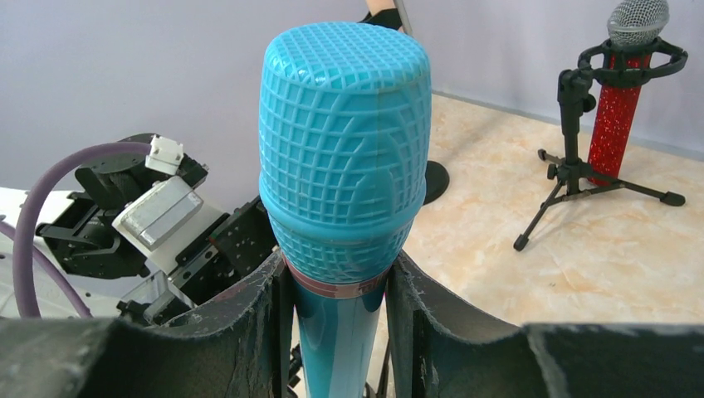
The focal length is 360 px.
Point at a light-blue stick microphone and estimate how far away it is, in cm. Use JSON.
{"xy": [345, 99], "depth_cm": 6.7}
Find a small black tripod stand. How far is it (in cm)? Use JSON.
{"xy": [568, 169], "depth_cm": 45.5}
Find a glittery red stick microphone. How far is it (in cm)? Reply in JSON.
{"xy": [617, 99], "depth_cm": 41.1}
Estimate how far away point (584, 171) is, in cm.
45.3
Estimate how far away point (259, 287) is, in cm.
9.5
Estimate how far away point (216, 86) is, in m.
0.710
